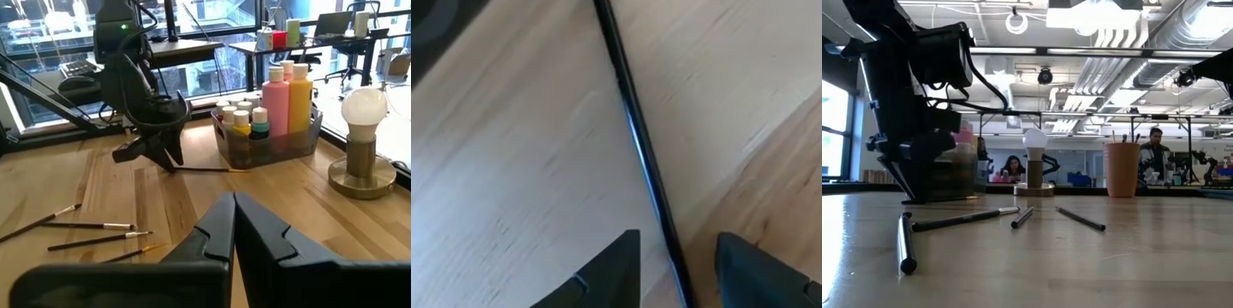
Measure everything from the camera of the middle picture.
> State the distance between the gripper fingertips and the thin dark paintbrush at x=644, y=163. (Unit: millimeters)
28
